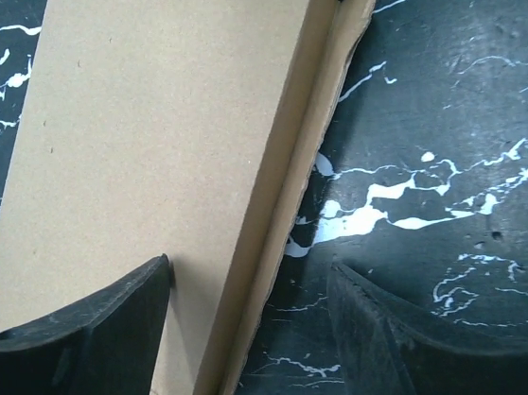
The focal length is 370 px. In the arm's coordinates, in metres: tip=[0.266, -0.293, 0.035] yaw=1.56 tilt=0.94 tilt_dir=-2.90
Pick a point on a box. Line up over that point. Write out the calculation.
Box: pixel (177, 111)
Where the gripper would land: (246, 270)
Error right in the picture ≈ -0.027 m
Error up in the picture ≈ 0.064 m
Picture right, in the arm's axes = (cos(yaw), sin(yaw)) = (cos(1.56), sin(1.56)) = (0.011, 1.000)
Picture up, in the arm's axes = (-sin(yaw), cos(yaw)) = (-1.000, 0.011)
Move = error right × picture right + error up × picture up = -0.027 × (0.011, 1.000) + 0.064 × (-1.000, 0.011) = (-0.064, -0.026) m
Goal = tip + move = (0.266, -0.293) + (-0.064, -0.026) = (0.202, -0.319) m
Length of the move = √((-0.064)² + (-0.026)²) = 0.069 m
Lined up already (within 0.02 m)? 0.069 ≥ 0.02, so no
